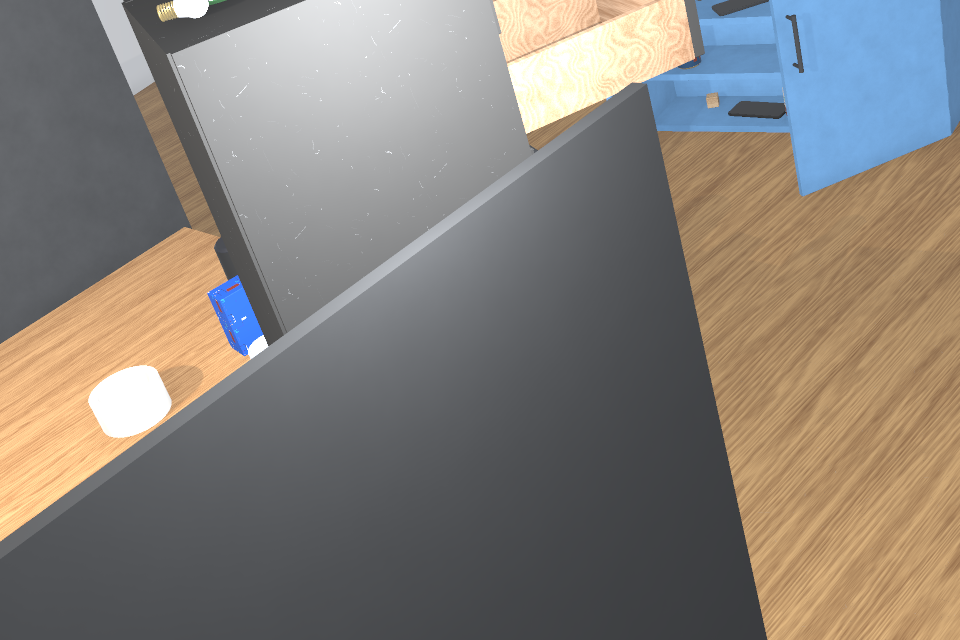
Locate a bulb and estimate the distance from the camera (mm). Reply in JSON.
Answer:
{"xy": [182, 9], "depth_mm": 1248}

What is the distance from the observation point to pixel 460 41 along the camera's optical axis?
129.0cm

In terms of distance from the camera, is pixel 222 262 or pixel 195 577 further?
pixel 222 262

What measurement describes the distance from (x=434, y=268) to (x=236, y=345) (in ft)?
2.48

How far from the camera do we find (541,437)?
1.36m

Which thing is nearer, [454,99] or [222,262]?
[454,99]

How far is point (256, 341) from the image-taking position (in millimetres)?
1754

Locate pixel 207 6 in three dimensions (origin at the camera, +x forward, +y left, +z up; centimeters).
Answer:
(125.6, 26.3, 30.3)

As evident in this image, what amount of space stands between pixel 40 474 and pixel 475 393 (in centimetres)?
78.0

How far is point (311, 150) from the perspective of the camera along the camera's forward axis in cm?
127.2

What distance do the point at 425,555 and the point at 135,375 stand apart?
72.8 centimetres

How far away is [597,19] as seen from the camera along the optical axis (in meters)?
1.60

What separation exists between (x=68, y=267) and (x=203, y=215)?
1.79m

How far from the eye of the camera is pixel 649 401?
1.48m

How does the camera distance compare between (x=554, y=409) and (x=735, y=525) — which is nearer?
(x=554, y=409)

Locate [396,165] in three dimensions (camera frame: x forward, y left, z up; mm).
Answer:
(1315, 84, 156)

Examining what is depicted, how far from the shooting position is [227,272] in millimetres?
1940

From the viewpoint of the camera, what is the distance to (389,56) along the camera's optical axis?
4.154ft
